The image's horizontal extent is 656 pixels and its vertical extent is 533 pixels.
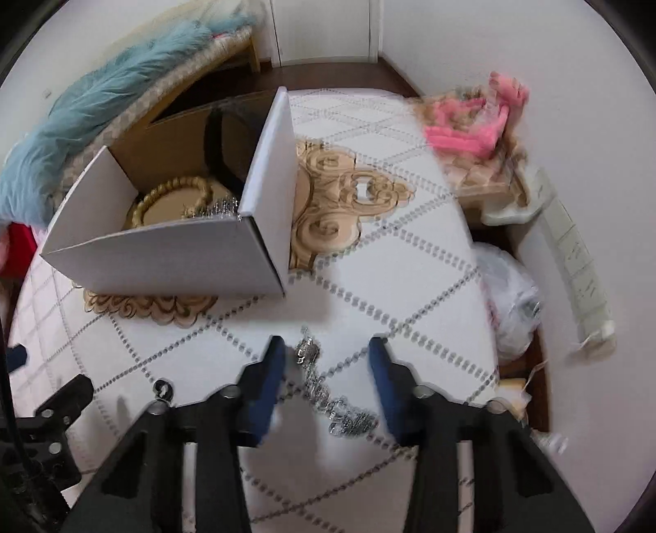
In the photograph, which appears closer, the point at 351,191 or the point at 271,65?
the point at 351,191

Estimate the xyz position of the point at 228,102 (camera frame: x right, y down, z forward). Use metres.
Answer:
(-0.061, -0.102, 0.124)

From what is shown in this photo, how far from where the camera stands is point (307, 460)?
97 millimetres

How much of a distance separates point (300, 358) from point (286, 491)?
0.075m

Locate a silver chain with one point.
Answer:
(315, 389)

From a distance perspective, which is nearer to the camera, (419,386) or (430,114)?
(419,386)

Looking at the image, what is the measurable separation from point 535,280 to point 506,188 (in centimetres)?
24.4

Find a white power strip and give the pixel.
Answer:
(582, 262)

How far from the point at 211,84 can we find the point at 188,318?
7.757 feet

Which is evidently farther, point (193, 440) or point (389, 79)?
point (389, 79)

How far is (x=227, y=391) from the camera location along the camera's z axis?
7.4 centimetres

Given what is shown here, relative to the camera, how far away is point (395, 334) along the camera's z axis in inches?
5.08

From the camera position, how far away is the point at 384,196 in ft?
0.586

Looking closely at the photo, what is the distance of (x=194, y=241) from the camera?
9.2 centimetres

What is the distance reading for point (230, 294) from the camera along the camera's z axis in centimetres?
14.1

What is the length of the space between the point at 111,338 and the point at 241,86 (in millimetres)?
1978

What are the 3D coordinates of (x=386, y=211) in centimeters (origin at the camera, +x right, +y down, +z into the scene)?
(4.1, -3.9, 17.1)

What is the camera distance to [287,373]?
121mm

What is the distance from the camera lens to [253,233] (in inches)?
3.56

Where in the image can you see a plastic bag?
[510, 295]
